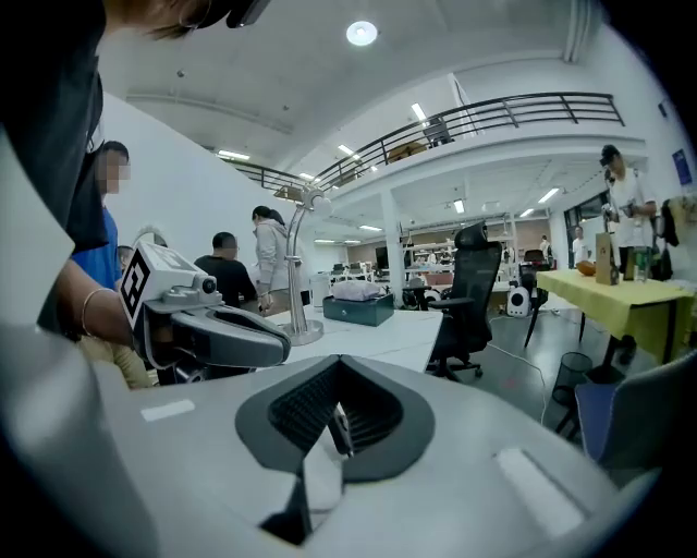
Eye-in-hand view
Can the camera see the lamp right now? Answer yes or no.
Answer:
yes
